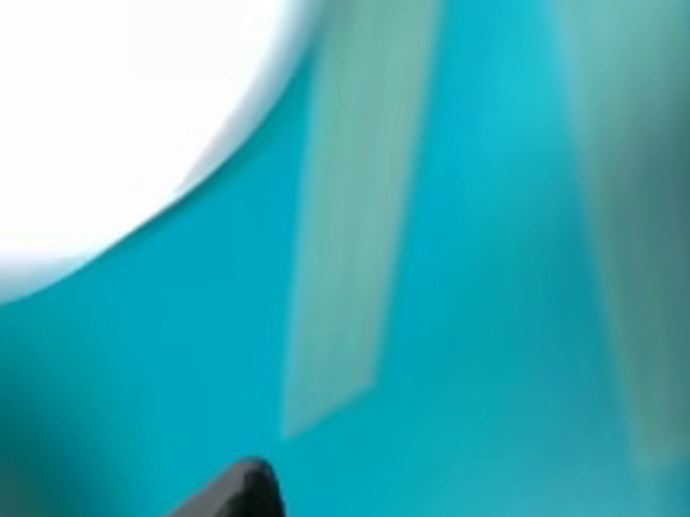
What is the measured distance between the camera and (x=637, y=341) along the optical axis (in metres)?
0.243

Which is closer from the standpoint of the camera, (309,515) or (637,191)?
(637,191)

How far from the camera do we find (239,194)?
0.893 feet

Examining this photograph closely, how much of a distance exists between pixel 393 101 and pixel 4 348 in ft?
0.438

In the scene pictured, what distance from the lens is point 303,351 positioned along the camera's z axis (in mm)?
276

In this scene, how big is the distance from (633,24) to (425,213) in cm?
6.8

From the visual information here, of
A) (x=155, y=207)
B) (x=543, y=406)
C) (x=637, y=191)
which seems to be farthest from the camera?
(x=155, y=207)

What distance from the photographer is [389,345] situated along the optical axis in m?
0.267

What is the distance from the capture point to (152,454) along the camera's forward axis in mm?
301

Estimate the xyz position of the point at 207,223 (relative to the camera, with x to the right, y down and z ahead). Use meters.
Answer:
(-0.034, -0.010, 0.278)

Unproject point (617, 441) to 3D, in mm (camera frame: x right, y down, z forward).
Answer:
(66, 44, 250)

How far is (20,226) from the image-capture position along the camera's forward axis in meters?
0.292

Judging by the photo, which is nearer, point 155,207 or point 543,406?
point 543,406

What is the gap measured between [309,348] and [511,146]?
0.075m

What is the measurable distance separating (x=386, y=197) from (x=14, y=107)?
4.04 inches

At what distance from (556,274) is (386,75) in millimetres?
63

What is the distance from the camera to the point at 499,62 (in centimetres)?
23.9

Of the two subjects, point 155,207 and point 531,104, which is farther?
point 155,207

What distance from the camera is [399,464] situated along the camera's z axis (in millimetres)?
274

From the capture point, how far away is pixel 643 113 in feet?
0.751

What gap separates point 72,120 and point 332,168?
0.229ft

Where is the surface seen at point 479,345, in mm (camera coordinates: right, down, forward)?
(34, 21, 258)

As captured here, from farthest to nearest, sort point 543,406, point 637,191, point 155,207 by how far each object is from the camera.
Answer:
point 155,207, point 543,406, point 637,191
